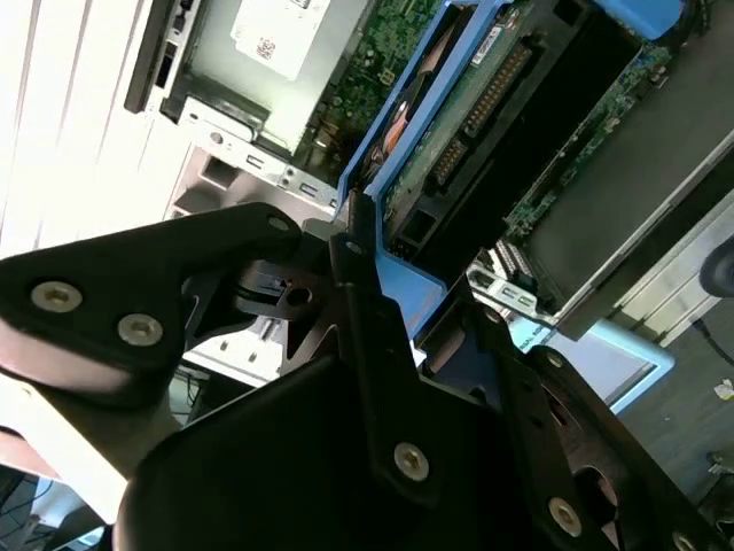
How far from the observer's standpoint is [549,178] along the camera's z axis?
0.446 m

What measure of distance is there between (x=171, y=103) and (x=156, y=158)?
211mm

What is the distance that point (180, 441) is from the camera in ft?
0.201

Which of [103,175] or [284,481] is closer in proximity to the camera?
[284,481]

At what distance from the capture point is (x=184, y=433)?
0.063 metres

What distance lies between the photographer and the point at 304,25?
0.851 ft

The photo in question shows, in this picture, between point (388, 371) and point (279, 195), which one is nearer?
point (388, 371)

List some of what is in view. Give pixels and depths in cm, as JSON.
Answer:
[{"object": "disk", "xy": [505, 102], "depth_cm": 12.3}]

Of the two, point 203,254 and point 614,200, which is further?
point 614,200

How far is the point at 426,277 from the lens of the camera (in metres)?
0.132

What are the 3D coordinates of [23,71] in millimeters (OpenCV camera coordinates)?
(-319, -186, 418)

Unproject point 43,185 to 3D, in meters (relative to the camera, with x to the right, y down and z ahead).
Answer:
(-0.342, -0.091, 0.476)

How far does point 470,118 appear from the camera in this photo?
0.127 metres

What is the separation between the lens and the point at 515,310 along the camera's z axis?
1.170ft

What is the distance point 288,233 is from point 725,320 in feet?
6.493

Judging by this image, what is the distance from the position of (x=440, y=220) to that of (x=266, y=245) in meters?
0.058

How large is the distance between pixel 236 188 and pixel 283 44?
22.8 cm

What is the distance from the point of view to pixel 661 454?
77.28 inches
